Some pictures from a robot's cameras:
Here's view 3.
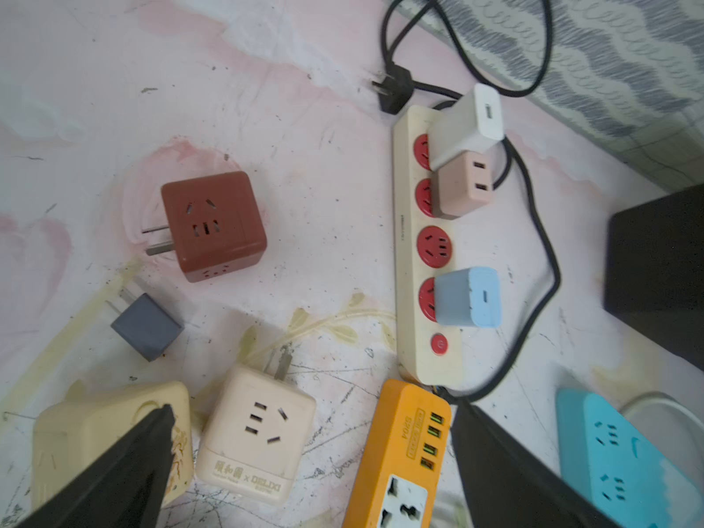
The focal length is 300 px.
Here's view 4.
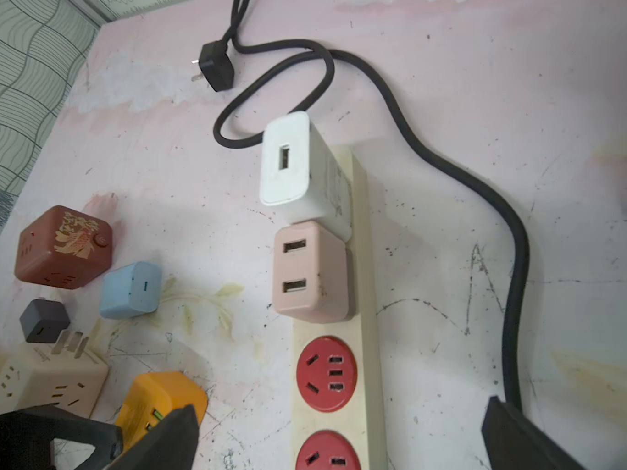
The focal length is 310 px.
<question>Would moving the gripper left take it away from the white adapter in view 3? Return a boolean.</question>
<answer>False</answer>
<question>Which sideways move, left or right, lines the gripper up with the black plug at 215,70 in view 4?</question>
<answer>Left.</answer>
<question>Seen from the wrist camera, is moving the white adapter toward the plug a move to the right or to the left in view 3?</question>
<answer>Right.</answer>
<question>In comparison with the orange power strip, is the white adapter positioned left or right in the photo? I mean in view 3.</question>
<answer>Left.</answer>
